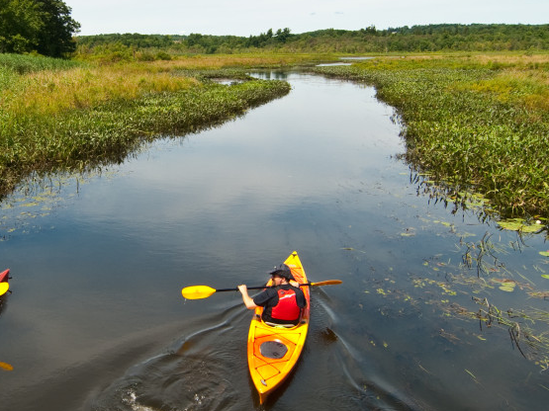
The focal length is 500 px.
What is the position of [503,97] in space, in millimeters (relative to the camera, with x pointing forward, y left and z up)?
(26057, -9971, 4943)

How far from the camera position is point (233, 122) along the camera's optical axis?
2344 cm

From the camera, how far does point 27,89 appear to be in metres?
18.6

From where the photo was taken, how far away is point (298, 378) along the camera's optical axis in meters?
5.88

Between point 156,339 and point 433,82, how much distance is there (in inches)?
1340

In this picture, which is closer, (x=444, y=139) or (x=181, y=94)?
(x=444, y=139)

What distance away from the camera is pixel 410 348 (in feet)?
22.2

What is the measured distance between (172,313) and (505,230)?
7.19 metres

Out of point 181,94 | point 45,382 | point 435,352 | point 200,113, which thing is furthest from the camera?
point 181,94

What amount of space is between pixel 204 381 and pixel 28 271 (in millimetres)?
3797

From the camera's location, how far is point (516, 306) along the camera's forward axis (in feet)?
26.4

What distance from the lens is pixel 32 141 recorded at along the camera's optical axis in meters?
13.5

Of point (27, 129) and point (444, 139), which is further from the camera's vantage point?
point (444, 139)

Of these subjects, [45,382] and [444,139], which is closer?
[45,382]

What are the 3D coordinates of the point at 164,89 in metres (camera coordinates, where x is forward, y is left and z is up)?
(29.26, 6.61, 6.94)

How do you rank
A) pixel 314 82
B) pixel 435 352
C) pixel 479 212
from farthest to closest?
pixel 314 82
pixel 479 212
pixel 435 352

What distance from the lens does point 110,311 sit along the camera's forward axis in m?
6.64

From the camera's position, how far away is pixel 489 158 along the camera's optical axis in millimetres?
14148

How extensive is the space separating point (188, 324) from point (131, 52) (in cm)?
5642

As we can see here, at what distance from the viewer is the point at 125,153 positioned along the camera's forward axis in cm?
1582

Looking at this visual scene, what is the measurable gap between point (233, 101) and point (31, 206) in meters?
17.8

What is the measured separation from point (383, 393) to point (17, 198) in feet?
28.7

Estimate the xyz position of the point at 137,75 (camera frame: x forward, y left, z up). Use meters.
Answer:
(31.84, 9.00, 8.57)
